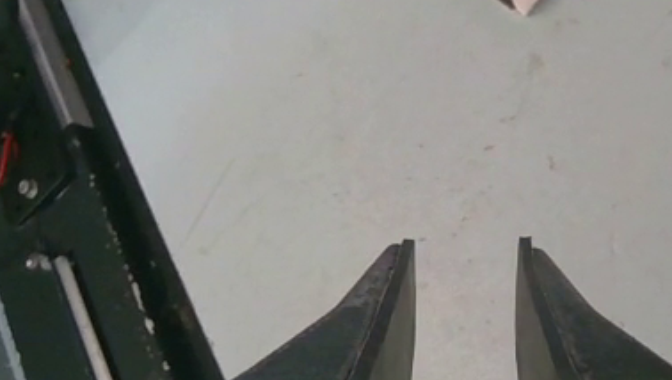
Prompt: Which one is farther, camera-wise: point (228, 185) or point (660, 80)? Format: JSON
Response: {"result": "point (228, 185)"}

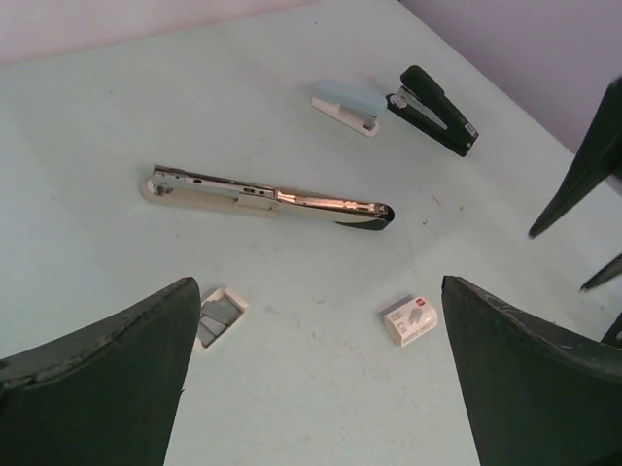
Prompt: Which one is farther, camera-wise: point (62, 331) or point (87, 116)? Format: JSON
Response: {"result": "point (87, 116)"}

